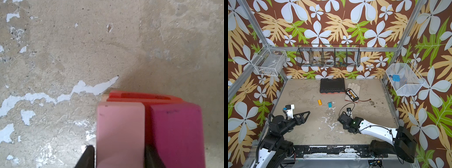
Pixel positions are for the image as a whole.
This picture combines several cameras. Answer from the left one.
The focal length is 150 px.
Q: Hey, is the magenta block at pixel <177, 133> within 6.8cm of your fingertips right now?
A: yep
